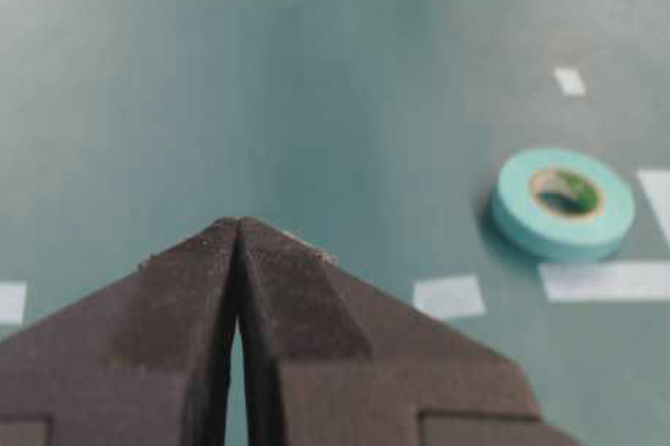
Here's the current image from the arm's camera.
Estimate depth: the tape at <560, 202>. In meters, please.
Estimated at 0.37 meters.
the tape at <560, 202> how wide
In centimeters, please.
5 centimeters or so.
